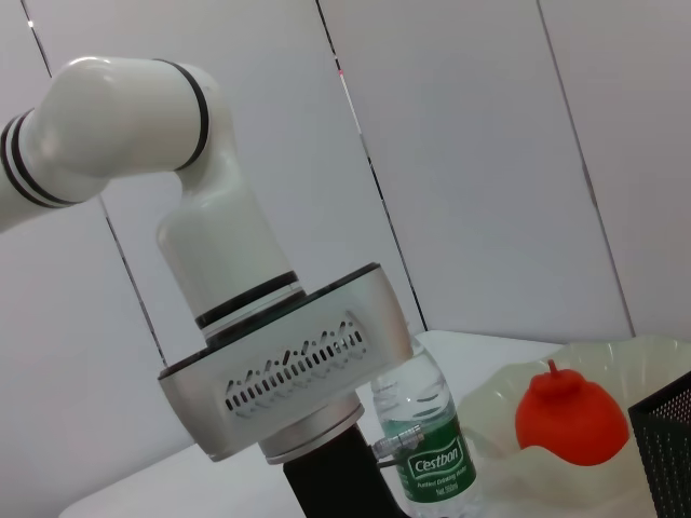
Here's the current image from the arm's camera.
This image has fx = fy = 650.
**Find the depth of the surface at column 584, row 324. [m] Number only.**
0.789

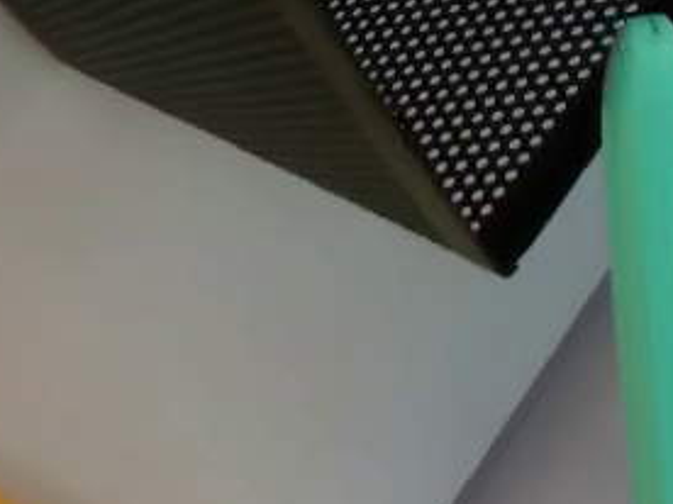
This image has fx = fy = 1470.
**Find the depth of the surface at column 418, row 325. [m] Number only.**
0.384

